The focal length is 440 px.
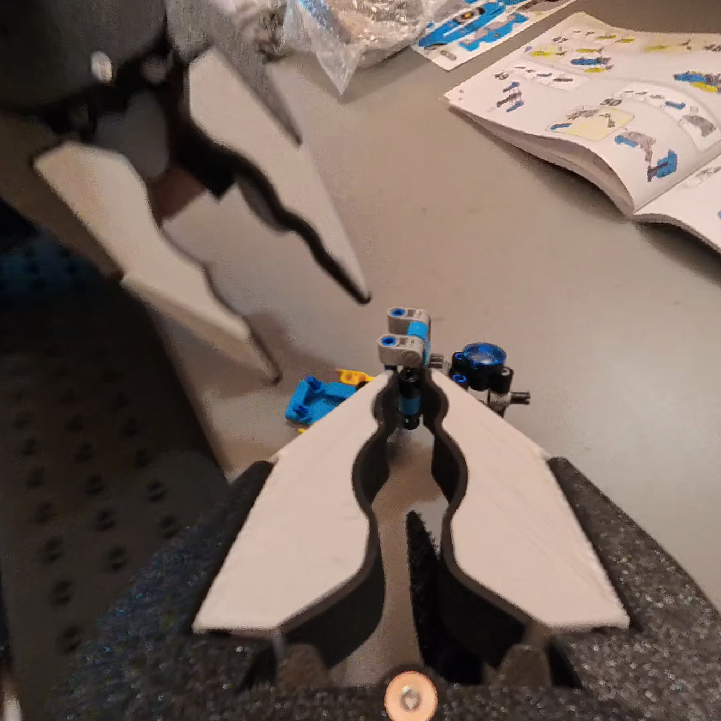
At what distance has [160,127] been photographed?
200mm

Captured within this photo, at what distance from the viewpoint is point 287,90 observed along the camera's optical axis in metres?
0.43

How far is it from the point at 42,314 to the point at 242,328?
194 millimetres

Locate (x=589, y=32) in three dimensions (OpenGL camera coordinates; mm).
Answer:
(172, 235, -338)

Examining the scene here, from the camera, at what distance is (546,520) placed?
7.3 cm

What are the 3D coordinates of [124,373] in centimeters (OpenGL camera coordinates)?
(-12.6, -1.2, -26.2)

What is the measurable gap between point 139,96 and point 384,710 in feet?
0.70

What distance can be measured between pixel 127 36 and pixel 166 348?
16.2 cm

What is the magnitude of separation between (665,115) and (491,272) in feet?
0.42

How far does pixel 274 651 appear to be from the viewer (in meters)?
0.06

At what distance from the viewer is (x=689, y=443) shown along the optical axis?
0.17 m

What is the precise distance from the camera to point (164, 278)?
17.6cm

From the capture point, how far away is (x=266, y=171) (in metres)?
0.19

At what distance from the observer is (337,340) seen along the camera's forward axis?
10.12 inches

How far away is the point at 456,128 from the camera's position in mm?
332

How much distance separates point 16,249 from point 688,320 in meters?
0.43

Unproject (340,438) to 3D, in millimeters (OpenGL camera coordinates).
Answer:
(-4, -19, -101)
